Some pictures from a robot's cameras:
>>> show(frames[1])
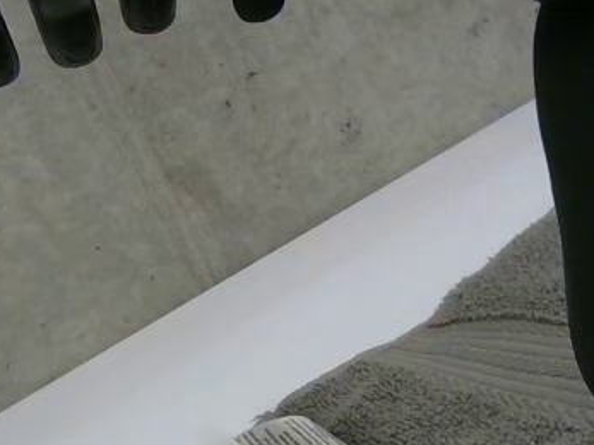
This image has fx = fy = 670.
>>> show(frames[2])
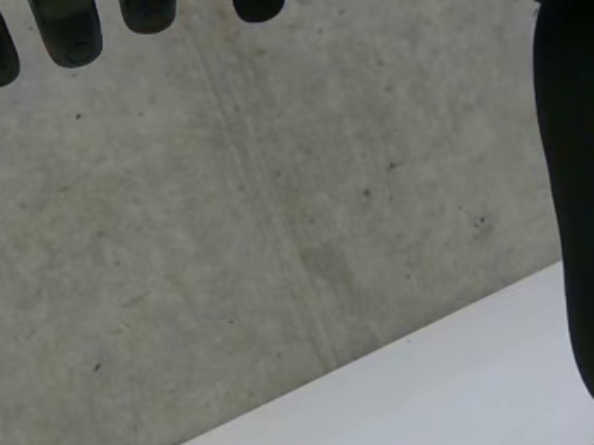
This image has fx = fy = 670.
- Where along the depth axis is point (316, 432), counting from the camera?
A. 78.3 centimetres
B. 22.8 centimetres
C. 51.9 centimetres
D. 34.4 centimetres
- C
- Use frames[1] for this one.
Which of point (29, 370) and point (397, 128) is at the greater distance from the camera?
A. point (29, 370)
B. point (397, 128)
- B
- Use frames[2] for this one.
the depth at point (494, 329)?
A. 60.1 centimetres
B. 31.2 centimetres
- A
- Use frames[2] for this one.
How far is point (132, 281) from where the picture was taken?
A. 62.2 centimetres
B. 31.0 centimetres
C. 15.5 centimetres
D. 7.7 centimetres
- A
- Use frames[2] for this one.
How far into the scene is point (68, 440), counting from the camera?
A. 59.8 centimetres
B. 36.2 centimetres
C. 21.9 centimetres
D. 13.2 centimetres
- A
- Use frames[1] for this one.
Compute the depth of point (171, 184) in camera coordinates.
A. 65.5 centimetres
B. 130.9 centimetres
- A
